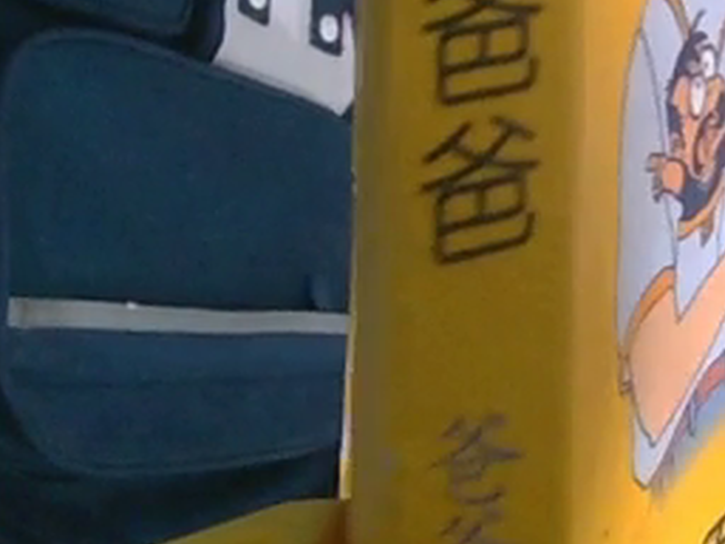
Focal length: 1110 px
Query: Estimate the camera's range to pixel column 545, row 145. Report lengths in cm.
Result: 6.4
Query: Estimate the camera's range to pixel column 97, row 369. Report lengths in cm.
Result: 39.2
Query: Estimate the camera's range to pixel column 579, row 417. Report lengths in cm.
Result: 6.9
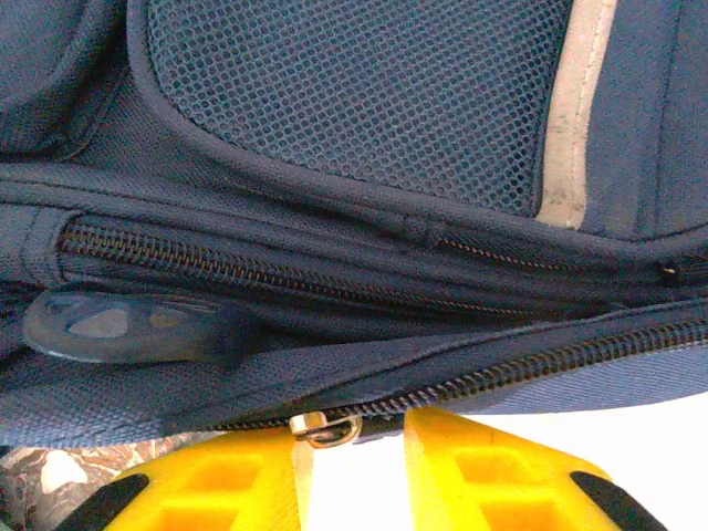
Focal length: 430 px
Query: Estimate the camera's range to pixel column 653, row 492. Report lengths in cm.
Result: 17.5
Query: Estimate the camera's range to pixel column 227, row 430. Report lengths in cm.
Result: 8.6
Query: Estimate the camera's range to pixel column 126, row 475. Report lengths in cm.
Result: 6.5
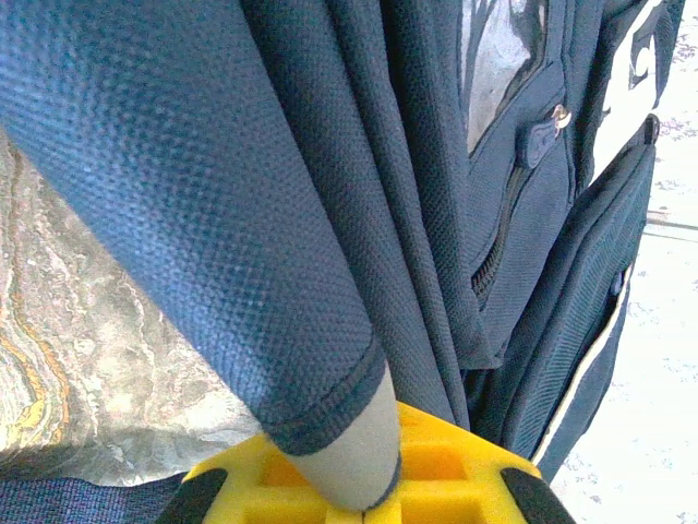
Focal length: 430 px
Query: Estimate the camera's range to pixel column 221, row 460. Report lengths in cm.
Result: 6.6
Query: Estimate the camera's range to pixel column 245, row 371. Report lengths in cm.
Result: 5.3
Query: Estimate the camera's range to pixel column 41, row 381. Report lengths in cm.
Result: 14.6
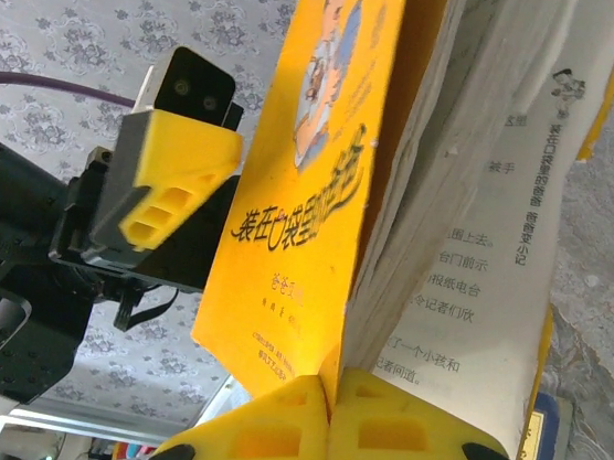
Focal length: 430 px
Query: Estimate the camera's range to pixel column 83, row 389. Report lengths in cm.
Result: 73.8
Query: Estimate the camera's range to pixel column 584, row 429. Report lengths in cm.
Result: 29.7
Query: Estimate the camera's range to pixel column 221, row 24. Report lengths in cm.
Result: 55.5
